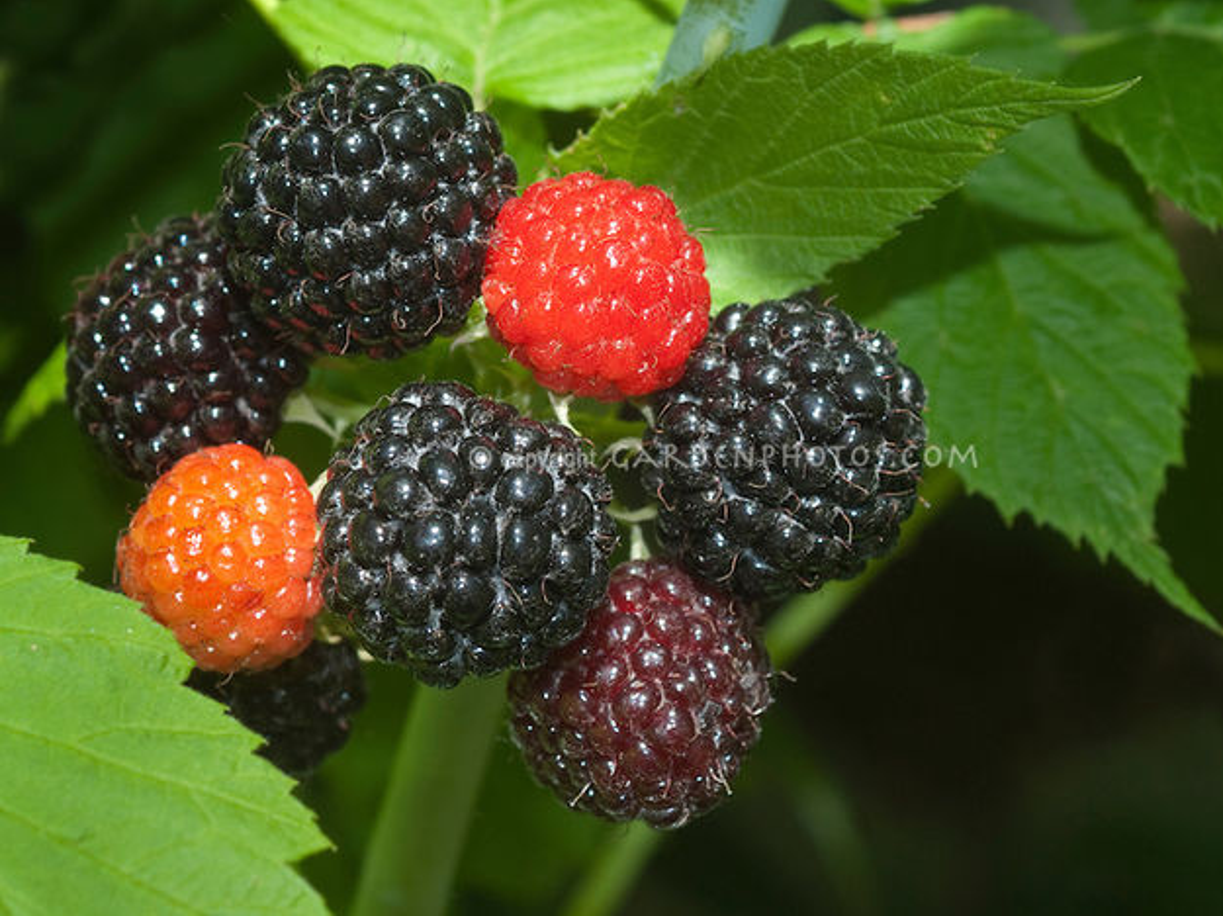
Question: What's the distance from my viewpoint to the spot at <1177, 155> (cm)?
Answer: 12.1 cm

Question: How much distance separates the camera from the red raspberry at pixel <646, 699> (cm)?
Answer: 9.9 cm

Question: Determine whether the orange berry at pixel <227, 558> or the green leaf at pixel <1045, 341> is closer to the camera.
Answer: The orange berry

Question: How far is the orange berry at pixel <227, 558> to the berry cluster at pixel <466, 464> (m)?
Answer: 0.012 m

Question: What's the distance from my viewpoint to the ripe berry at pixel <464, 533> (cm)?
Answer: 9.3 cm

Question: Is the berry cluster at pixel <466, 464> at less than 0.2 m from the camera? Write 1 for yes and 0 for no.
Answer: 1

